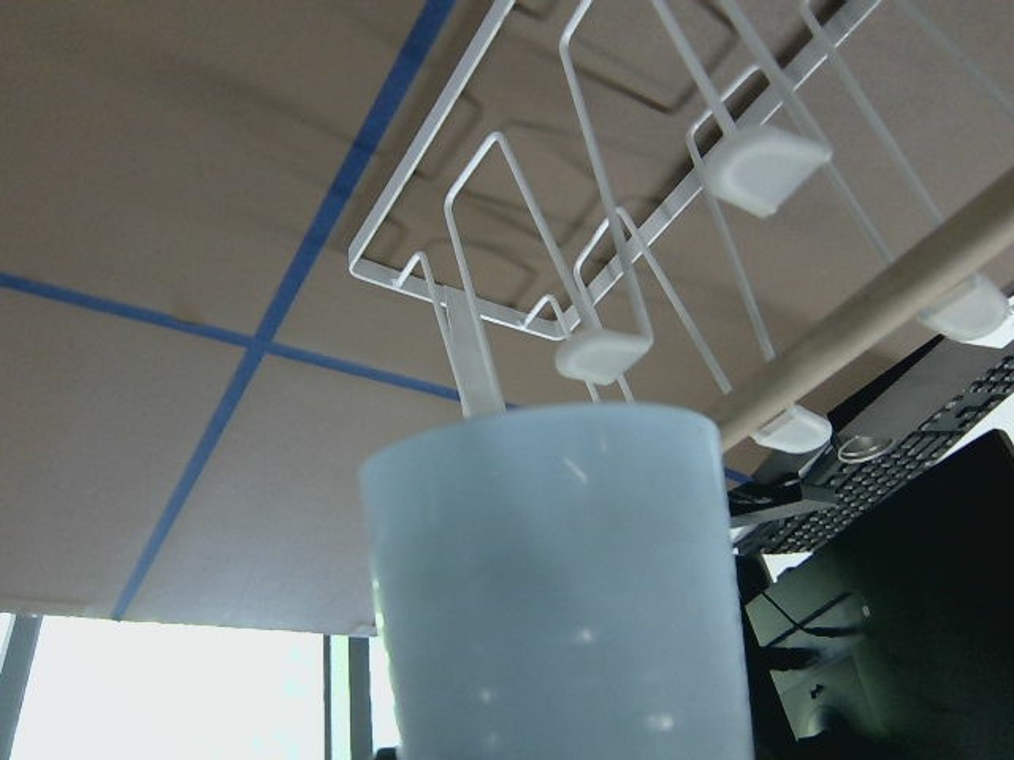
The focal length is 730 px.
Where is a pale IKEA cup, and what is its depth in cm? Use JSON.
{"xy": [555, 573], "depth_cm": 10.0}
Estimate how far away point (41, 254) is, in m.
0.337
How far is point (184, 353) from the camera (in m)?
0.401
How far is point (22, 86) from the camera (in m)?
0.276
